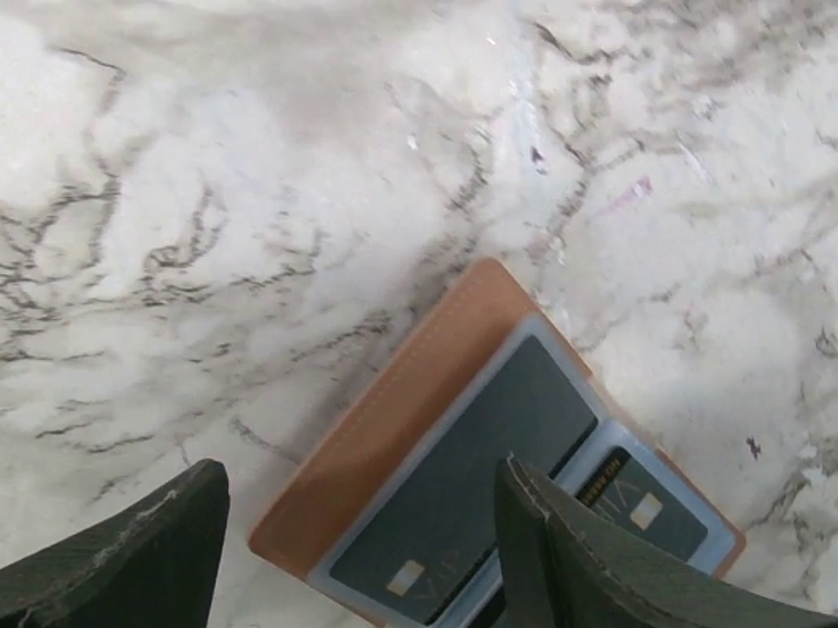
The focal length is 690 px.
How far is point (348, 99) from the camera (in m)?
0.190
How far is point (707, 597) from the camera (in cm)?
7.5
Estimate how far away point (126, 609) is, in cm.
8.9
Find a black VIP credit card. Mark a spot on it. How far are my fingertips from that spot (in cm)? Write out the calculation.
Where the fingertips would meet: pixel (363, 475), depth ≈ 14.9 cm
Black VIP credit card: pixel (421, 547), depth ≈ 20.0 cm
Ahead = object depth − fingertip depth = 20.0 − 14.9 = 5.1 cm
Right of the fingertips ≈ 1.4 cm
Down from the fingertips ≈ 2.7 cm
Straight-line distance = √(ahead² + right² + down²) = √(5.1² + 1.4² + 2.7²) = 5.9 cm
